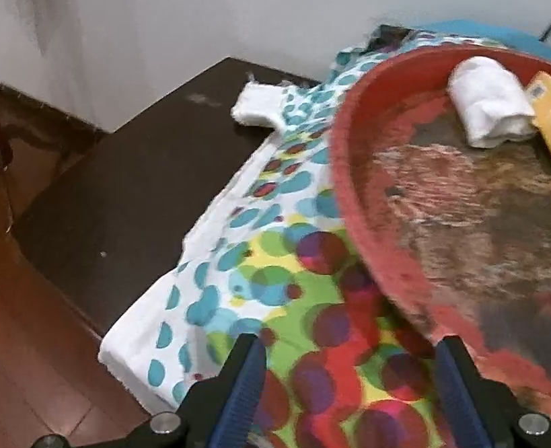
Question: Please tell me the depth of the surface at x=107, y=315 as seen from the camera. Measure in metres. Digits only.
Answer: 0.36

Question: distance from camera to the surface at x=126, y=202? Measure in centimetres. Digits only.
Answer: 47

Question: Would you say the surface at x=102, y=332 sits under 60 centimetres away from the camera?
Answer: yes

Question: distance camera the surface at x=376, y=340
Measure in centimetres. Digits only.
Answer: 19

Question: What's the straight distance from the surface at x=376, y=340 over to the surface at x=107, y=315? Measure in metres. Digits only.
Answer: 0.27

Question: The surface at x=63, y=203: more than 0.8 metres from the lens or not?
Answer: no

